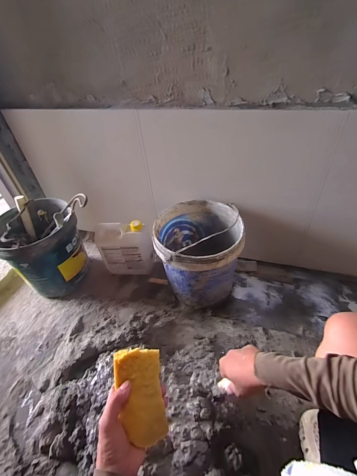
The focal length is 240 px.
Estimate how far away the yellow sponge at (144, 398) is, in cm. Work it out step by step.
Endpoints: (133, 348), (145, 449)
Actual size ≈ 16.7 cm
Size in the image = √((145 - 133)² + (449 - 348)²) = 102 px
Depth = focal length · actual size / size in the image = 240 · 16.7 / 102 = 39.3 cm
